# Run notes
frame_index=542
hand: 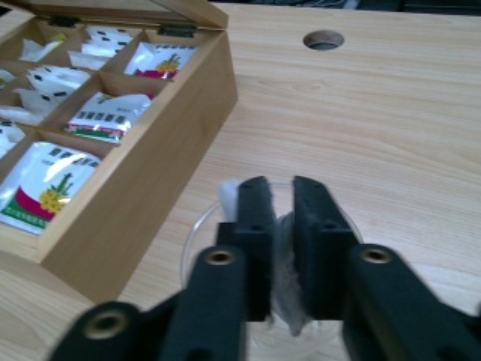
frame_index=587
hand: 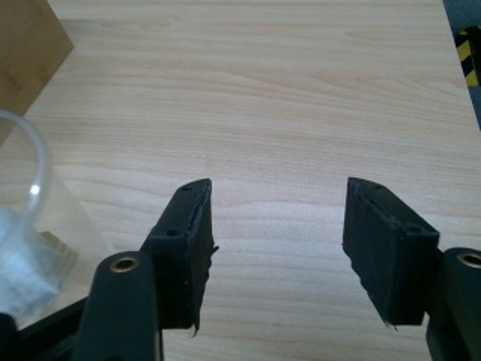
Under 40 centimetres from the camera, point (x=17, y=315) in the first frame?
yes
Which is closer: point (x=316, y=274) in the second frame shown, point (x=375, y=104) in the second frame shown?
point (x=316, y=274) in the second frame shown
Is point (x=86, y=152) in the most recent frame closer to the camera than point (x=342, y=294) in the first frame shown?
no
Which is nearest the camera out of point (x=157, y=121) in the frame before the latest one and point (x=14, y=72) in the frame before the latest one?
point (x=157, y=121) in the frame before the latest one
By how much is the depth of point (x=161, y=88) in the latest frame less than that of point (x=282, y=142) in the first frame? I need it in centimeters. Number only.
4.8
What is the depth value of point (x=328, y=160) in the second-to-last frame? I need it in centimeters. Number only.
27.3
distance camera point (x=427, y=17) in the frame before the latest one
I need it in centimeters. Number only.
40.0
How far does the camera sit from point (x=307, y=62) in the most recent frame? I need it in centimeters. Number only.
24.6
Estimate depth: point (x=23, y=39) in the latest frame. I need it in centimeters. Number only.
23.8
